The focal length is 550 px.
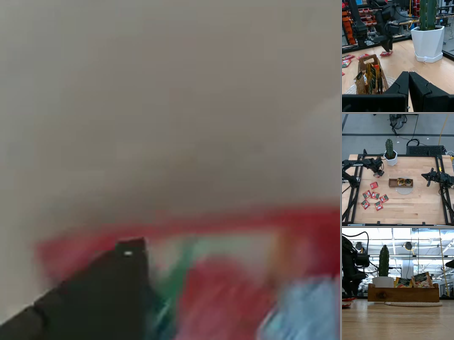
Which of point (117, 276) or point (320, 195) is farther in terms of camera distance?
point (320, 195)

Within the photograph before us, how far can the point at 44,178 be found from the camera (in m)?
0.129

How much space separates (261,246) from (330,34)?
0.052 m

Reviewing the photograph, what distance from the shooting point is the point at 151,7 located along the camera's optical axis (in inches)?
4.79

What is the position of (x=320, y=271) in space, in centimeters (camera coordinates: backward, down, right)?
(-13.0, 2.4, 3.6)

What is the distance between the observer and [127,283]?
8.7cm

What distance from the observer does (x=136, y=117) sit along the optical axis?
127 millimetres

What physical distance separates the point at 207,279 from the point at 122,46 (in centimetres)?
5.7

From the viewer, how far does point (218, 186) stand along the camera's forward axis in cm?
13.1

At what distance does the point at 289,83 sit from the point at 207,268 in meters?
0.047

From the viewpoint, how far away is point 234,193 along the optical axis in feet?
0.432

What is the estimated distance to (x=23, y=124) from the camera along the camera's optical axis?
0.126 m

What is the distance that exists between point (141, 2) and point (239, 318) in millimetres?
76

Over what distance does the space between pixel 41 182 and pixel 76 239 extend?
16 mm

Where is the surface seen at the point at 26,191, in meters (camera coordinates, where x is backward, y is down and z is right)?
(-0.130, 0.005, -0.033)

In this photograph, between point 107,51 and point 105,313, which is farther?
point 107,51

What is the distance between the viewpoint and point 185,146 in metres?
0.129

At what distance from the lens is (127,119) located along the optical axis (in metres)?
0.127

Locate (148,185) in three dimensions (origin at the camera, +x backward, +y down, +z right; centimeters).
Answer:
(-13.1, 0.4, -0.5)

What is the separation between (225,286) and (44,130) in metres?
0.055

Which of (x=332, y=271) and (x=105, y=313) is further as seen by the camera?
(x=332, y=271)
